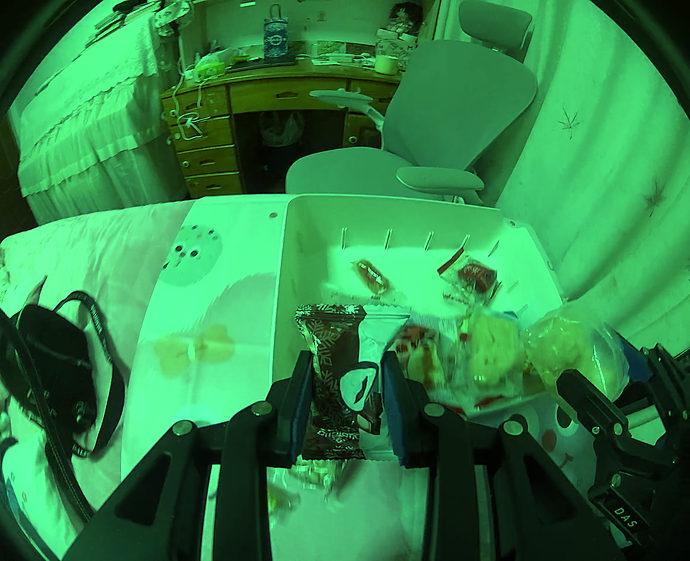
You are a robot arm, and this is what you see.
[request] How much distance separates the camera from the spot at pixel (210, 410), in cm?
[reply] 24.2
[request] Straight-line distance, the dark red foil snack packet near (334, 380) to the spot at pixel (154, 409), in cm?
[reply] 26.8
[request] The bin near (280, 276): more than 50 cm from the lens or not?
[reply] nope
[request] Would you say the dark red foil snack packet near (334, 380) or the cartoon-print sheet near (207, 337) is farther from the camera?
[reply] cartoon-print sheet
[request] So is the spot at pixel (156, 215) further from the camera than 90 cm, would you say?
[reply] nope
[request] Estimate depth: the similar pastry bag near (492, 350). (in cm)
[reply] 23.7
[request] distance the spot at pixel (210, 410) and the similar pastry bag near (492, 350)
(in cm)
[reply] 30.4
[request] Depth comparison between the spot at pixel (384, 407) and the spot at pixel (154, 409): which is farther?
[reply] spot at pixel (154, 409)
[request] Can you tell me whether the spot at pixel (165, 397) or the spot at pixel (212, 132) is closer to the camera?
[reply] spot at pixel (165, 397)
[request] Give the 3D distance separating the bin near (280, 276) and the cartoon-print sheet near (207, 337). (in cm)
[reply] 13.7
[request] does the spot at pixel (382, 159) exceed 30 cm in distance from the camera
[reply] yep
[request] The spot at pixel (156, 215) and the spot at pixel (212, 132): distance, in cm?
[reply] 66.1
